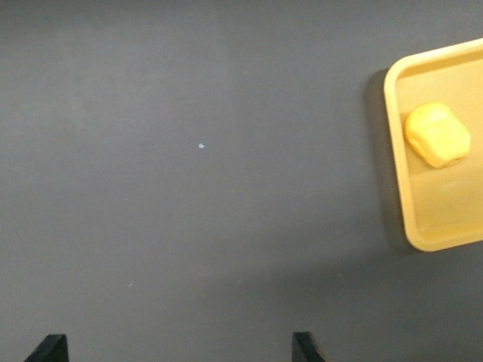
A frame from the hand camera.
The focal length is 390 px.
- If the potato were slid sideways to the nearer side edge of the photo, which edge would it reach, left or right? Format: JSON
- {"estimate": "right"}
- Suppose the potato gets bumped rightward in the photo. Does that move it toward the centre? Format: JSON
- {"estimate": "no"}
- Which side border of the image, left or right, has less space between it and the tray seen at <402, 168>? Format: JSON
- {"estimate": "right"}
